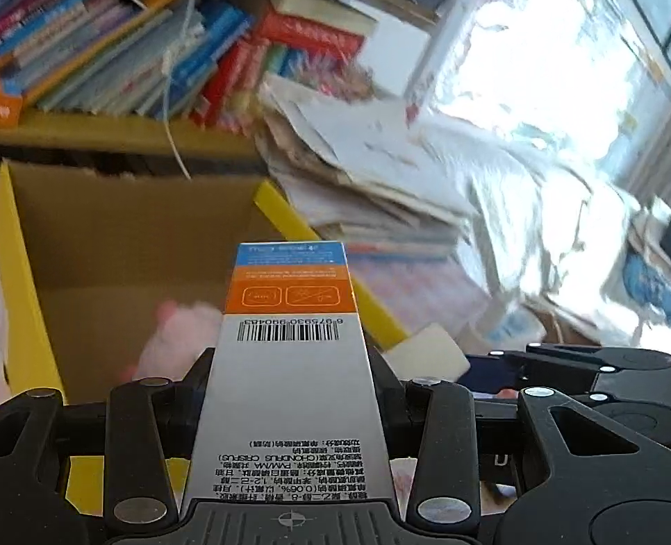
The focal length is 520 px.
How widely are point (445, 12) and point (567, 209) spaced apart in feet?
3.92

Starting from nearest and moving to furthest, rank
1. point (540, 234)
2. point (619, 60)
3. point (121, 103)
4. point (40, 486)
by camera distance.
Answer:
point (40, 486) → point (121, 103) → point (540, 234) → point (619, 60)

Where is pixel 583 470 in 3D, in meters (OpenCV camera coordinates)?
(0.037, 0.030, 0.068)

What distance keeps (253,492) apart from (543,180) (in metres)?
1.76

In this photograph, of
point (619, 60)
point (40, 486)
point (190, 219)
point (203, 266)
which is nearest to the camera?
point (40, 486)

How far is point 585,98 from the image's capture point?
1.96 meters

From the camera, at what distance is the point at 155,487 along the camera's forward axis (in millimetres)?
66

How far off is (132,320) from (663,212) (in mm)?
3434

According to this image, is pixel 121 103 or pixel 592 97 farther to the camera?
pixel 592 97

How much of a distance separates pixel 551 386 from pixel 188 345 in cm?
21.7

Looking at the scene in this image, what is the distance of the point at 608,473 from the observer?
0.217 feet

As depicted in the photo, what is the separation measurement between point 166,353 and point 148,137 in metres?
0.41

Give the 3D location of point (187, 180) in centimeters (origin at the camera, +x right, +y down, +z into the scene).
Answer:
(-12.3, -7.6, 41.6)

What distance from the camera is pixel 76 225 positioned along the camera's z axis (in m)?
0.38

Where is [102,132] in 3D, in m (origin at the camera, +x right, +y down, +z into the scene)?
(-0.290, -0.172, 0.585)

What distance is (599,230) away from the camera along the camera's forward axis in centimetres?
204.0

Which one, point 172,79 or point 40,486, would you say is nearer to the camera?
point 40,486

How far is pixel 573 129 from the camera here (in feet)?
6.75

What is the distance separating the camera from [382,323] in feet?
1.22

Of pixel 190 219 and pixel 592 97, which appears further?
pixel 592 97

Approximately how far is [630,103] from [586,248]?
1139 millimetres

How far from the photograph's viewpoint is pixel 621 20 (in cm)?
174.2

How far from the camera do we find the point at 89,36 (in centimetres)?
53.8
